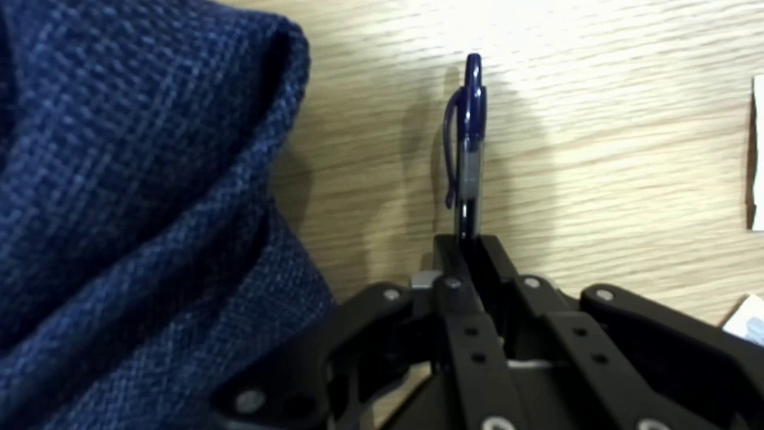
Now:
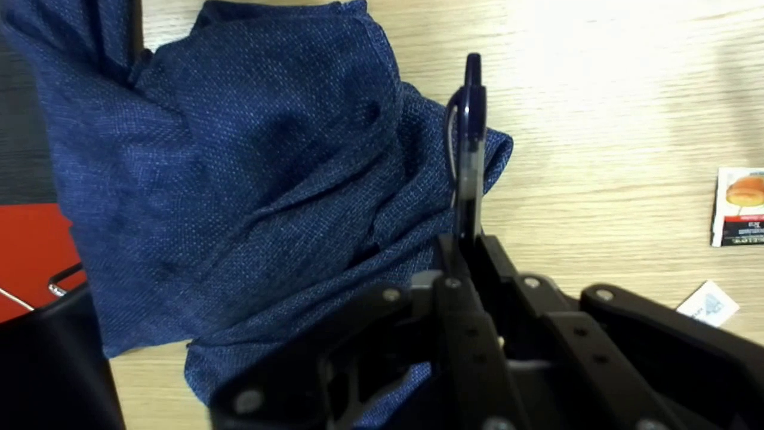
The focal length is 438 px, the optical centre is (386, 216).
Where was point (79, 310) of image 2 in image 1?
out of view
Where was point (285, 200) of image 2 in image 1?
out of view
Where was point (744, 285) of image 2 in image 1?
out of view
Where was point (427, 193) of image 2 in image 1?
[38, 204]
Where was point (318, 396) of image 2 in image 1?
on the gripper
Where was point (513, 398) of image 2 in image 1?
on the gripper
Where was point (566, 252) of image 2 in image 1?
hidden
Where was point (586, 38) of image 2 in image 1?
out of view
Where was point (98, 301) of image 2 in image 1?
out of view
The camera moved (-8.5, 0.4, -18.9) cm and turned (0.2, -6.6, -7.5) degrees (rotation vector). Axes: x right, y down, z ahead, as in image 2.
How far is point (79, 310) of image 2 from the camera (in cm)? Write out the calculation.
Same point in image 1: out of view, so can't triangulate
Depth by eye ≈ 70.4 cm
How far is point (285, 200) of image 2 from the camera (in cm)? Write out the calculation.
Same point in image 1: out of view, so can't triangulate
Depth by eye ≈ 28.4 cm
